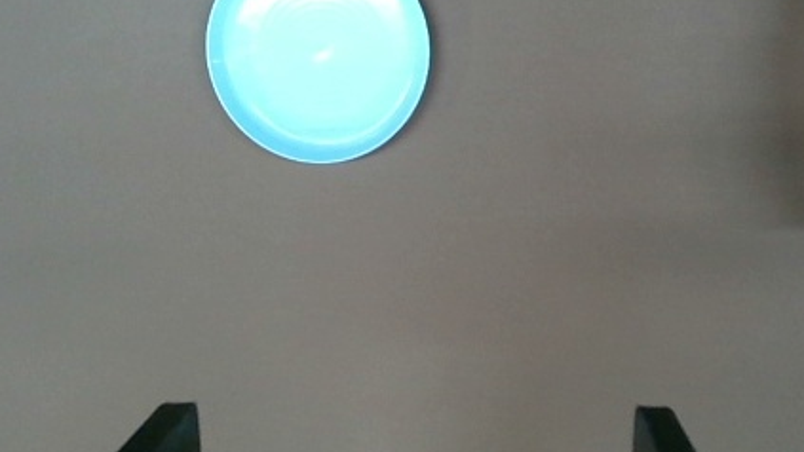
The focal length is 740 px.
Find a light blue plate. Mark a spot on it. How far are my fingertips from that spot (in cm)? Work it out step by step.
Where the fingertips would meet: at (416, 448), depth ≈ 16.4 cm
Light blue plate: at (318, 46), depth ≈ 61.5 cm
Ahead = object depth − fingertip depth = 61.5 − 16.4 = 45.1 cm
Right of the fingertips ≈ -11.0 cm
Down from the fingertips ≈ -16.5 cm
Total distance = √(ahead² + right² + down²) = √(45.1² + (-11.0)² + (-16.5)²) = 49.3 cm
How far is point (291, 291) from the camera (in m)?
0.657
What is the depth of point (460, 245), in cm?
64.1
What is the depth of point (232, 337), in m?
0.667
